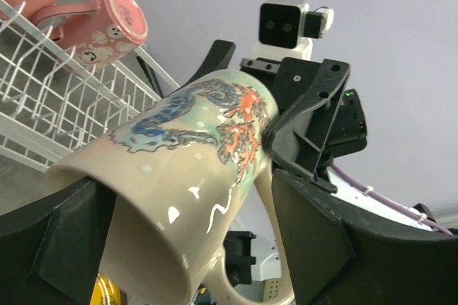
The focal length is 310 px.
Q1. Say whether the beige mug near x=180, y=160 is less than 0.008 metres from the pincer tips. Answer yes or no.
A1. No

